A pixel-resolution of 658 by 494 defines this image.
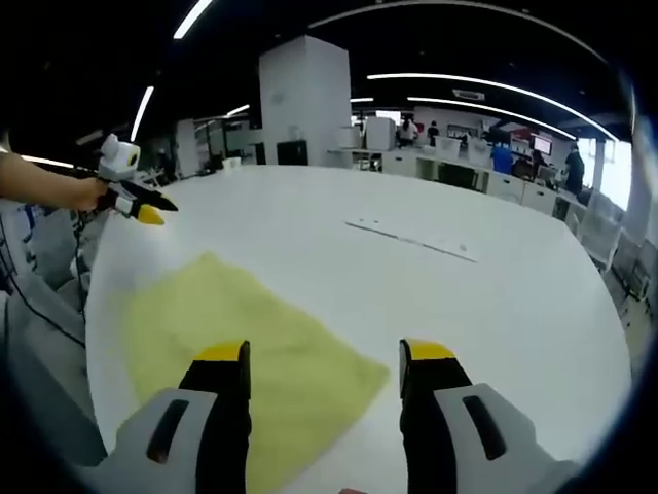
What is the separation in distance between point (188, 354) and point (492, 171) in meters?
2.34

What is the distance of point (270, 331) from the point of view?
8.77 inches

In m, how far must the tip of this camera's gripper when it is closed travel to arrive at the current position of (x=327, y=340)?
0.09

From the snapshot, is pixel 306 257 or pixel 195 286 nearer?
pixel 195 286

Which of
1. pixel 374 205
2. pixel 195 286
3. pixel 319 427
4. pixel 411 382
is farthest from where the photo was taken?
pixel 374 205

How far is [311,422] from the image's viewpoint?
0.438 ft

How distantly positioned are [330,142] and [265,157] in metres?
1.12

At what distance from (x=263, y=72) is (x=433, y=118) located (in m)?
5.74

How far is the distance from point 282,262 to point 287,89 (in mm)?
3202

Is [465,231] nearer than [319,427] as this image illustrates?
No

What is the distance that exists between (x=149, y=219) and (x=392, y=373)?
384 mm

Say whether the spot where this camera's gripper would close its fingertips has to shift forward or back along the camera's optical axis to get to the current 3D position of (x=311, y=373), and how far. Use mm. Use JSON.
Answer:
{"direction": "forward", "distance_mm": 49}

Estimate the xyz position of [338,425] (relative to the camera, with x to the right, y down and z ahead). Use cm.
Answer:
(1.1, 14.2, 13.1)

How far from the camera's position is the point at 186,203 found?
0.76 meters

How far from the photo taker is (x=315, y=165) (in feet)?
9.44

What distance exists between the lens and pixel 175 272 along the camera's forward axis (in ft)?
1.05

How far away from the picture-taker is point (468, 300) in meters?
0.24

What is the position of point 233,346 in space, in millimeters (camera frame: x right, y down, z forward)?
(-45, 49, 93)

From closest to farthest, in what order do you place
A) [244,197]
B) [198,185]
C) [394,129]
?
1. [244,197]
2. [198,185]
3. [394,129]

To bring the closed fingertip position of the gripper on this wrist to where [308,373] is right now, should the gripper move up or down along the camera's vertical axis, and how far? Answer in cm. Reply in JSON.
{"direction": "down", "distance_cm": 6.0}

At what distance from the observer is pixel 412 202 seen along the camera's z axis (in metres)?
0.60

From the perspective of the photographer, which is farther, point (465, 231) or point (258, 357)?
point (465, 231)

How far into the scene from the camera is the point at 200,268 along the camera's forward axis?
13.12 inches

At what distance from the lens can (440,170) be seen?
2640 mm

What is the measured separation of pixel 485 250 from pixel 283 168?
1.18m

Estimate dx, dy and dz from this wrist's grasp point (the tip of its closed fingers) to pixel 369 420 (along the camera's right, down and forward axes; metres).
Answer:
(0.025, 0.087, 0.007)

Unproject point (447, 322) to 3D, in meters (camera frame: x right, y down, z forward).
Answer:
(0.145, 0.089, 0.218)
